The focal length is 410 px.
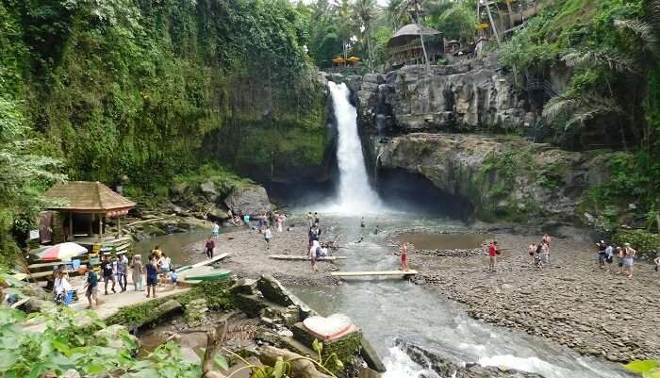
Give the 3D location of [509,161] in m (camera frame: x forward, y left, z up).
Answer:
(30.23, -13.25, 2.02)

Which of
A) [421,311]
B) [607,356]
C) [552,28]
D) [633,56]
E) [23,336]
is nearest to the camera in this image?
[23,336]

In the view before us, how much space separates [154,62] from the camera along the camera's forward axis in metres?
30.3

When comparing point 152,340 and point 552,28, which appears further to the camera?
point 552,28

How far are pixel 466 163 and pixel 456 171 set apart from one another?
1.15m

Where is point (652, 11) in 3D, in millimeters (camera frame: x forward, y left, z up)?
(21172, -16684, 9158)

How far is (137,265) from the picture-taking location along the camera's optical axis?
14.4 metres

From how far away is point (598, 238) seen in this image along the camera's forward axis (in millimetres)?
23750

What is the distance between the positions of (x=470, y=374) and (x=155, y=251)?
38.7 feet

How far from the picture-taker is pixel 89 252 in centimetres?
1925

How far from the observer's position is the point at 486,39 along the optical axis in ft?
158

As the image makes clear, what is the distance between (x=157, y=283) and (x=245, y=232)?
14.5 meters

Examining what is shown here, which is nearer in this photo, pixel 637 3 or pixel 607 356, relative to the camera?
pixel 607 356

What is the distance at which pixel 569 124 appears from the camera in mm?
25656

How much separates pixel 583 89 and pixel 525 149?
5.45 meters

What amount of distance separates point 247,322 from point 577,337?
33.1ft

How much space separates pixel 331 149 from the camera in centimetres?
4362

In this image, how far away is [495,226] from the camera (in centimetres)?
2938

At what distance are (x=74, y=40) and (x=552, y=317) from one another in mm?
26149

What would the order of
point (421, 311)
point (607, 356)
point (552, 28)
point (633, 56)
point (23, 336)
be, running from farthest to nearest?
1. point (552, 28)
2. point (633, 56)
3. point (421, 311)
4. point (607, 356)
5. point (23, 336)

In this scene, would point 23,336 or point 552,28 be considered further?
point 552,28

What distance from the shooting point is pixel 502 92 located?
35.3 meters

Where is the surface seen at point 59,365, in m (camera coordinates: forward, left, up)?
(2.59, 1.71, -1.11)
